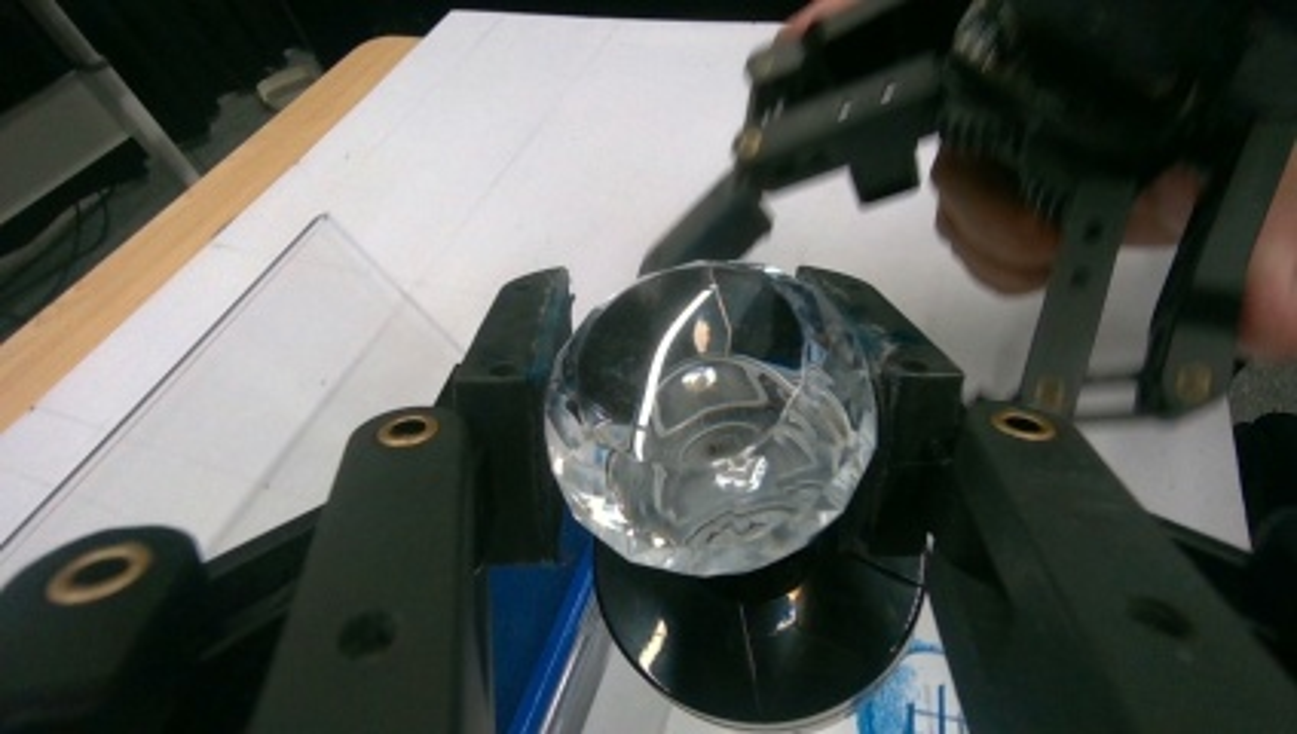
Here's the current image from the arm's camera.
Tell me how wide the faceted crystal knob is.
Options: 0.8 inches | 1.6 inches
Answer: 1.6 inches
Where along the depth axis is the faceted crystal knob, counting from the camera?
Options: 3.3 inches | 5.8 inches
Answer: 3.3 inches
